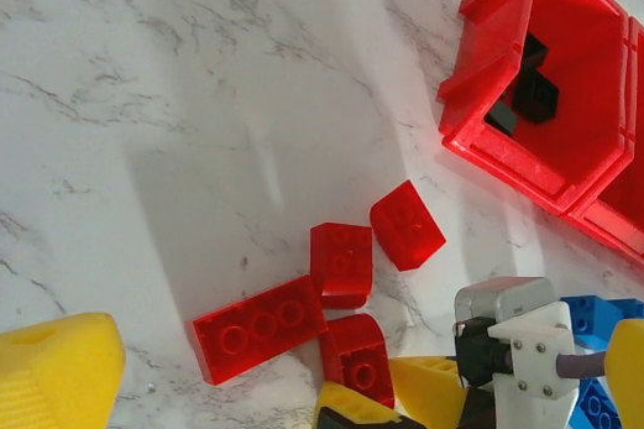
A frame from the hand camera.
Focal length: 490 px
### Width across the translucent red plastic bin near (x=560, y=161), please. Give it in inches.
7.1 inches

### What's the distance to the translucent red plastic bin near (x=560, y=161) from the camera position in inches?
15.3 inches

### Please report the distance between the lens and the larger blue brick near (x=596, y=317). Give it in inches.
14.2 inches

